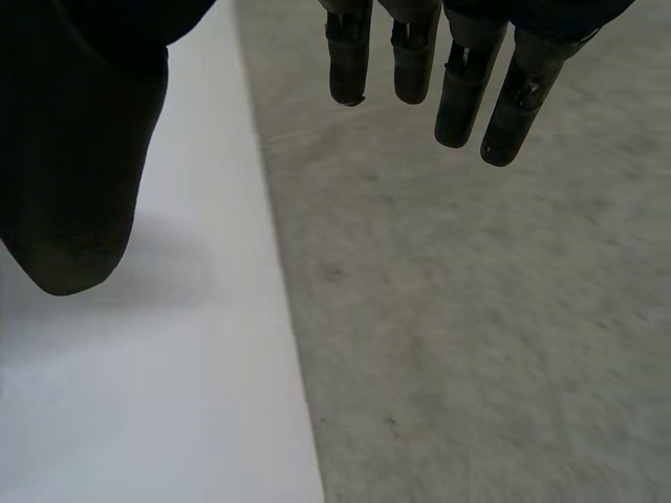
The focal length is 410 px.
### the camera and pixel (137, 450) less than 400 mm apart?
yep

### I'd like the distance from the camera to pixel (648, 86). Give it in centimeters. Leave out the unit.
46.9

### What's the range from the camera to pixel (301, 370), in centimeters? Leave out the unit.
55.7

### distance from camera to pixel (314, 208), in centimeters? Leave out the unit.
57.4

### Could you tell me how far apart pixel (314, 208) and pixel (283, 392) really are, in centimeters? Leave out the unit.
24.4

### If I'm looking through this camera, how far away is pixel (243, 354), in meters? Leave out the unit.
0.422

